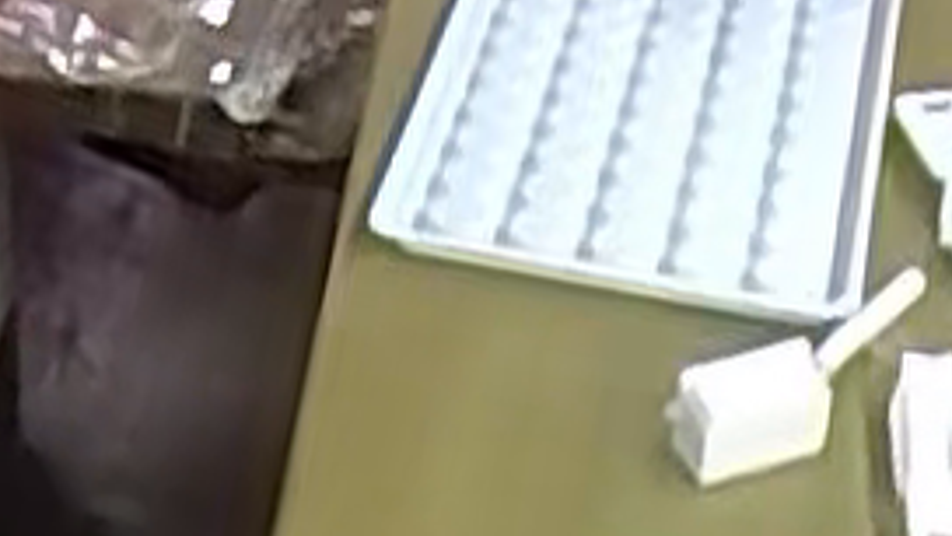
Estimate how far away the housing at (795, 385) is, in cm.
43.0
